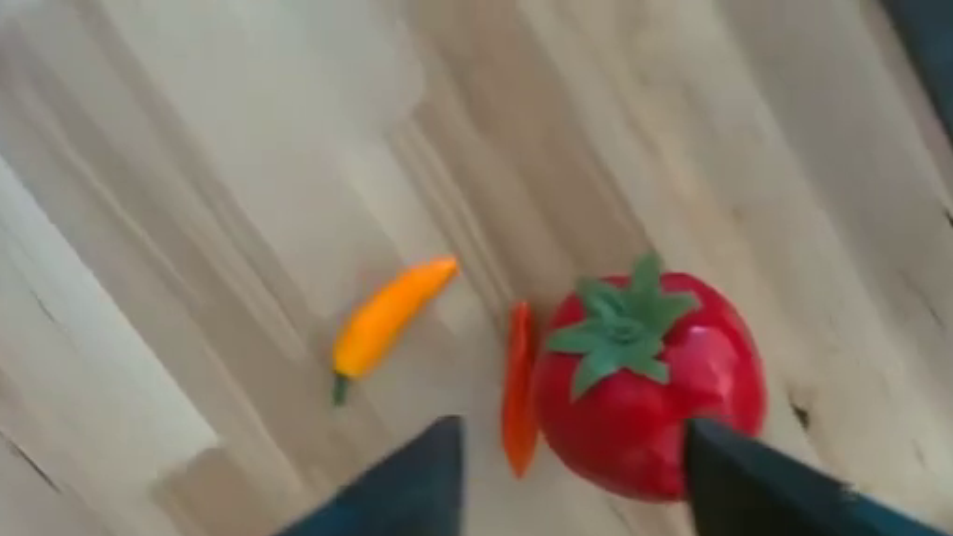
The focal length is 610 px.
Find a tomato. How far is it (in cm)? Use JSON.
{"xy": [647, 361], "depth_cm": 15.4}
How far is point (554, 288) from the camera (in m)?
0.215
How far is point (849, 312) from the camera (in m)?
0.225
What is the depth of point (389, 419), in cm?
21.7
